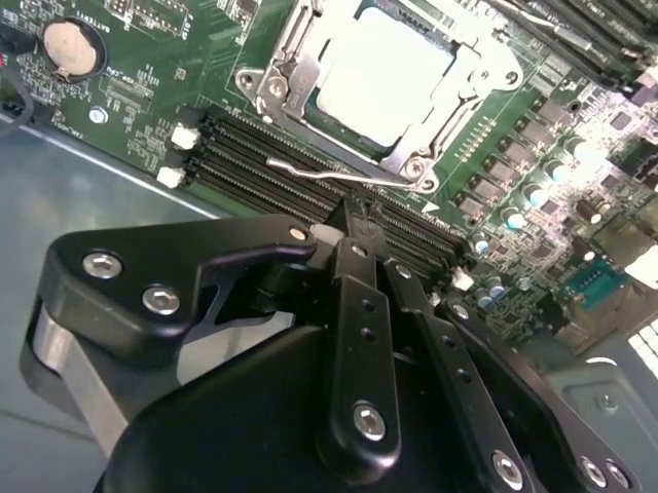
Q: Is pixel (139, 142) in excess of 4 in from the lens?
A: Yes.
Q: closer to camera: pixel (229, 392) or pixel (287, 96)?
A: Pixel (229, 392).
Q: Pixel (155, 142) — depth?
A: Roughly 7.3 in.
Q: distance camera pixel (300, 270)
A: Roughly 4.2 in.
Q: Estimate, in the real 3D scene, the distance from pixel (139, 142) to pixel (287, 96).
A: Roughly 2.9 in.
